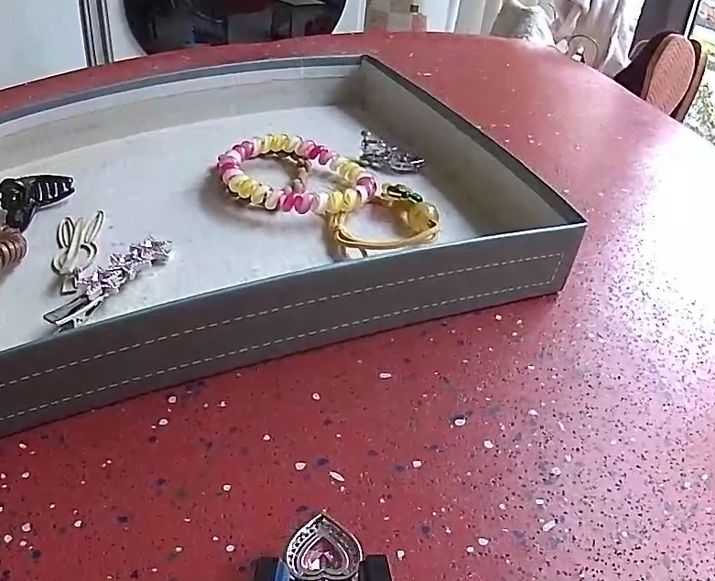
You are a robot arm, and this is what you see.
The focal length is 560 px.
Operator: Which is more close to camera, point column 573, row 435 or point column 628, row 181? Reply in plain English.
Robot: Depth-wise, of point column 573, row 435 and point column 628, row 181, the nearer is point column 573, row 435.
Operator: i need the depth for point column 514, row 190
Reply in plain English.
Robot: Point column 514, row 190 sits 0.251 m from the camera.
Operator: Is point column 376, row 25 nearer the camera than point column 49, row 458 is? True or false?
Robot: False.
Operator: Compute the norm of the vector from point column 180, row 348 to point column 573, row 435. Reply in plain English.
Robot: In the real scene, point column 180, row 348 and point column 573, row 435 are separated by 0.132 m, point to point.
